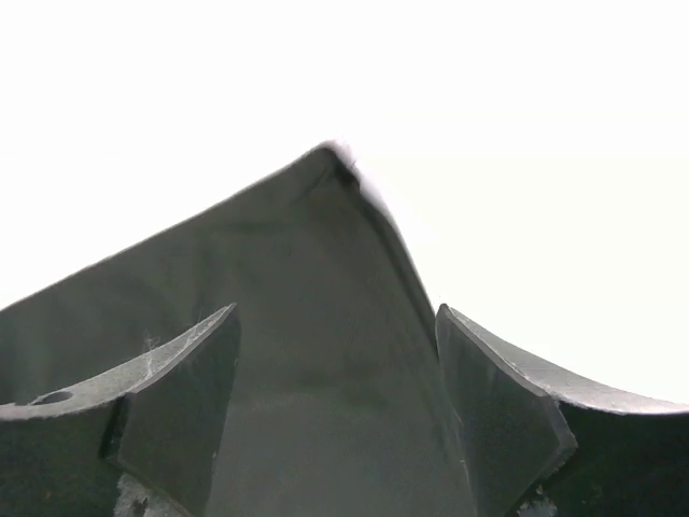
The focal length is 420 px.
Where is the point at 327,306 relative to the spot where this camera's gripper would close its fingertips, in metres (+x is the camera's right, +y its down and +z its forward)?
(-0.005, 0.001, 0.049)

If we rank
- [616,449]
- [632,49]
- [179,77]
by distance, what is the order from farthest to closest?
[179,77] → [632,49] → [616,449]

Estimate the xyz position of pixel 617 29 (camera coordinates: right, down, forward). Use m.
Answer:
(0.092, -0.077, 0.139)

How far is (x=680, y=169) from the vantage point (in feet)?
0.473

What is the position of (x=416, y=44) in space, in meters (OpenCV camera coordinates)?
(0.028, -0.081, 0.158)

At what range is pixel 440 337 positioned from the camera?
148 mm

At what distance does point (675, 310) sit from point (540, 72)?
102 millimetres

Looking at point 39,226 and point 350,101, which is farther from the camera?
point 39,226

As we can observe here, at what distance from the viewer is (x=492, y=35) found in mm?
150

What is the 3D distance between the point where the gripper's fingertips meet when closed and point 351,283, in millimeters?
44

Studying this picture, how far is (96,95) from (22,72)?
0.047 meters

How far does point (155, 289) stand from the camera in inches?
8.88

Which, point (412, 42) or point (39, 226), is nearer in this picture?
point (412, 42)

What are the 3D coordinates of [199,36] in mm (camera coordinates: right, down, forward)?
(-62, -98, 182)

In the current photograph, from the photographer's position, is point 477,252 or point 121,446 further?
point 477,252

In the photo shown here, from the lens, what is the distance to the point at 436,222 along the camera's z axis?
173 mm

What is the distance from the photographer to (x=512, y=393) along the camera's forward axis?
84 millimetres

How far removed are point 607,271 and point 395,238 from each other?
8.2cm

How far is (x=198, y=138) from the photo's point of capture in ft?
0.639

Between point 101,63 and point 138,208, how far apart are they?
71 mm

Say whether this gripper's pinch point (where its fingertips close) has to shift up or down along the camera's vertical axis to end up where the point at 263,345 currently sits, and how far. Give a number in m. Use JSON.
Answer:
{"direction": "down", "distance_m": 0.023}

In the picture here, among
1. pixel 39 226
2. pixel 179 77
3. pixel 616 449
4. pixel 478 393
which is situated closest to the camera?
pixel 616 449

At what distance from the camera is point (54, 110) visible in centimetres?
21.5

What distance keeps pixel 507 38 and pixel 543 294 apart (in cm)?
9.8

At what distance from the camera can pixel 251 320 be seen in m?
0.213

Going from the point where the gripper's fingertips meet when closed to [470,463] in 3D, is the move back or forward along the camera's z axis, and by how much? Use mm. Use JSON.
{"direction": "back", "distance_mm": 36}

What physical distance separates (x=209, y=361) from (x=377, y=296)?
91 mm
